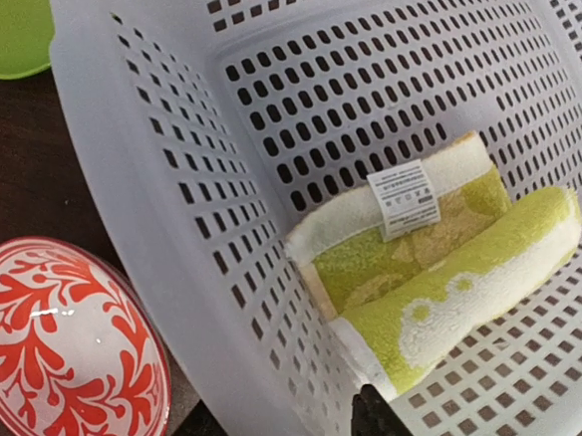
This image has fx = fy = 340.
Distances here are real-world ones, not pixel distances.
From pixel 354,317 to pixel 296,88 it is 4.7 in.
The camera is separated from pixel 410,215 by 5.5 in.
Pixel 373,282 appears at a camera distance of 5.5 in.
The distance between the lens and pixel 533,207 is 4.9 in.
